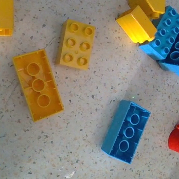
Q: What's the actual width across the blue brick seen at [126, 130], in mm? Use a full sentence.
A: The blue brick seen at [126, 130] measures 37mm across.
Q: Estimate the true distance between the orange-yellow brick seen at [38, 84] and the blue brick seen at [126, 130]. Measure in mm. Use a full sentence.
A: The real-world distance between the orange-yellow brick seen at [38, 84] and the blue brick seen at [126, 130] is approximately 116mm.
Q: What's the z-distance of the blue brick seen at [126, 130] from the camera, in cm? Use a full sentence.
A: The depth of the blue brick seen at [126, 130] is 23.1cm.
